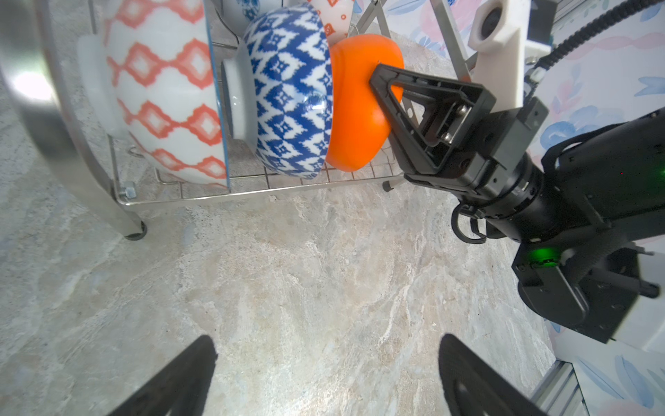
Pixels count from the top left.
Relative to the end effector, the blue patterned bowl at pixel column 291, row 94 falls on the left.
The approach depth from the fingertips to the blue patterned bowl at pixel column 291, row 94 is about 8.7 cm.
According to the wrist camera, the blue patterned bowl at pixel column 291, row 94 sits relative to the claw's center line at 8.4 cm up.
